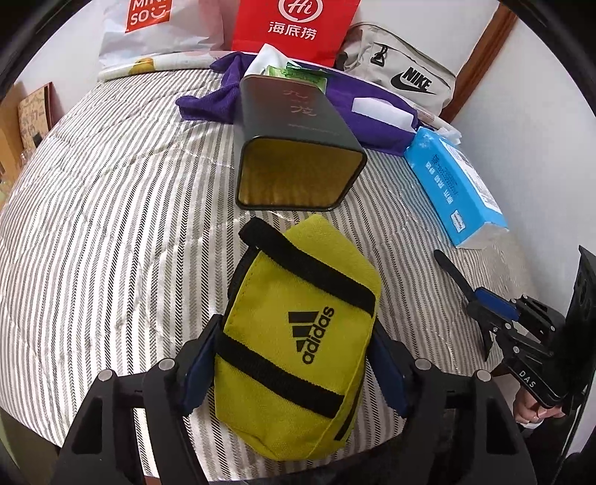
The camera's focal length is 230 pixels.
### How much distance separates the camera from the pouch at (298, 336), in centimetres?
9.3

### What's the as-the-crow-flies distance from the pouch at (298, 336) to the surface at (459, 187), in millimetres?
235

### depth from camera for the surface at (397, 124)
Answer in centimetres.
24.9

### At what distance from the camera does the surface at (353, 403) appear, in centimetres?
8.7

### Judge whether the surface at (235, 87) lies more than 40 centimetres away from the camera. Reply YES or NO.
NO.

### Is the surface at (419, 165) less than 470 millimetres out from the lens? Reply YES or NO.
YES.

